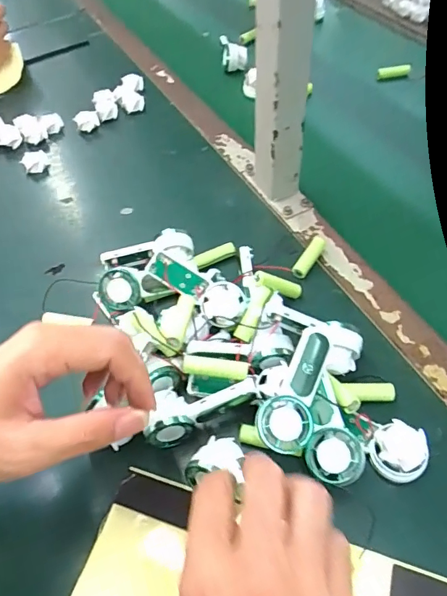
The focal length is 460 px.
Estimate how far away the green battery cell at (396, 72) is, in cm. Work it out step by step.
Edges: (376, 75), (411, 70)
Physical size ≈ 5.4 cm
Apparent size = √((411 - 376)² + (75 - 70)²) = 35 px
Depth = focal length · physical size / apparent size = 460 · 5.4 / 35 = 71.0 cm
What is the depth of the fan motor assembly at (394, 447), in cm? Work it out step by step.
Edges: (397, 419), (397, 484)
Physical size ≈ 4.9 cm
Apparent size = 484 - 419 = 65 px
Depth = focal length · physical size / apparent size = 460 · 4.9 / 65 = 34.7 cm
